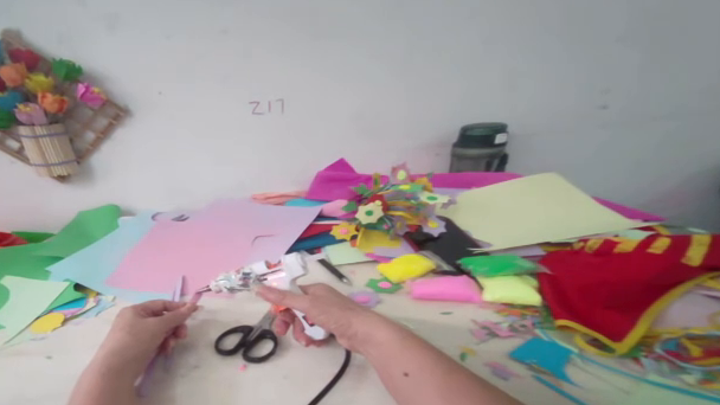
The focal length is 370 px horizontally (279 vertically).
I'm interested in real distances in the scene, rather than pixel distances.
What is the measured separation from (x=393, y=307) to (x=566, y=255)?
0.698 feet

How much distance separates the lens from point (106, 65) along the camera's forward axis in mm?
584

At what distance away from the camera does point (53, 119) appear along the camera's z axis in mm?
549

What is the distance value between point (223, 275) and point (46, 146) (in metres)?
0.50

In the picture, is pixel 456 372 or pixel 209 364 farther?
pixel 209 364

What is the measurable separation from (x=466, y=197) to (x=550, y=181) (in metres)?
0.12

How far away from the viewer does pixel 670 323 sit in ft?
1.39

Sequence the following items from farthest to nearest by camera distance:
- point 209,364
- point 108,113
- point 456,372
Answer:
1. point 108,113
2. point 209,364
3. point 456,372

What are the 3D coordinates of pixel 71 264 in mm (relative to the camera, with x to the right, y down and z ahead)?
(-417, 111, 443)

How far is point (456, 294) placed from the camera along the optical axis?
46.5 cm

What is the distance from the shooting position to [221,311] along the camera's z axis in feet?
1.29

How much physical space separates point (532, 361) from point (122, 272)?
1.597 ft

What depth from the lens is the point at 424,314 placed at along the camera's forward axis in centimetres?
43.3

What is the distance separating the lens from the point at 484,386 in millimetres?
255

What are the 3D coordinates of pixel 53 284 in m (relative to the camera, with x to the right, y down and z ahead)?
(-0.413, 0.140, 0.398)

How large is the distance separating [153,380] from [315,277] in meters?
0.27

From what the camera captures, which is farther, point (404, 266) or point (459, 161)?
point (459, 161)

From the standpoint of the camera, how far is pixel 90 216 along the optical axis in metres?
0.60

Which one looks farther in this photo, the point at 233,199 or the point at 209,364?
the point at 233,199

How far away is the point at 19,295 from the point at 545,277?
0.65 m

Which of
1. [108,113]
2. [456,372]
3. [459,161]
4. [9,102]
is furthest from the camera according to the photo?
[459,161]

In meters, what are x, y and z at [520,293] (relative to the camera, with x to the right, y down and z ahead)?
(0.159, 0.131, 0.457)

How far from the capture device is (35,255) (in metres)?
0.44
